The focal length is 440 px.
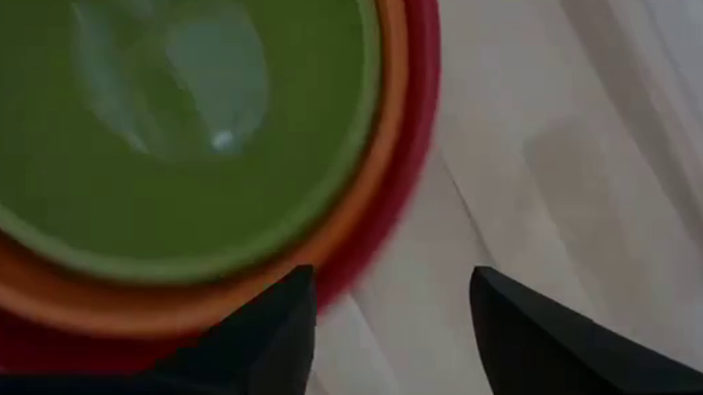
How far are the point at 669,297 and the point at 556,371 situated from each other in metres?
0.298

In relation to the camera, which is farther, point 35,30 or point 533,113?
point 533,113

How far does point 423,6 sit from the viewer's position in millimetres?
173

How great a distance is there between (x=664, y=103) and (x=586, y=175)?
0.231ft

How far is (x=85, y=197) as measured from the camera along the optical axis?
0.708 feet

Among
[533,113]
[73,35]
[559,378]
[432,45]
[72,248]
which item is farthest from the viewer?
[533,113]

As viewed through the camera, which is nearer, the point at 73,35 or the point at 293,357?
the point at 293,357

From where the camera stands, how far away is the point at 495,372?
90mm

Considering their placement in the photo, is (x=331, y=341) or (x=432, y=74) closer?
(x=432, y=74)

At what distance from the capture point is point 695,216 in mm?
293

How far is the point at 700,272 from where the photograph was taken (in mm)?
296

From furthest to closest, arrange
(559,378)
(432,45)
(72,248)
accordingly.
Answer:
(72,248) → (432,45) → (559,378)

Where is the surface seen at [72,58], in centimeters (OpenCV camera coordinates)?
(-14.9, -7.4, 23.3)

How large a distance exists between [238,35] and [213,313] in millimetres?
150

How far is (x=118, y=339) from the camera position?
7.09 inches

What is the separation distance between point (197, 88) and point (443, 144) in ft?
0.496

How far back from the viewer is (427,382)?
0.291m

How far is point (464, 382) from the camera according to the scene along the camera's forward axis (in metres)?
0.292

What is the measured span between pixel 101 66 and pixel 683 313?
399 millimetres

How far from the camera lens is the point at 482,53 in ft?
0.914

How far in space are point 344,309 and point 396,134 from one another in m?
0.143

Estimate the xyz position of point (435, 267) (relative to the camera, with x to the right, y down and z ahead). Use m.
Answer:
(0.055, 0.046, 0.286)

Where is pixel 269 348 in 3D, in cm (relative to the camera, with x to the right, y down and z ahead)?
(-1.2, 2.2, 6.5)
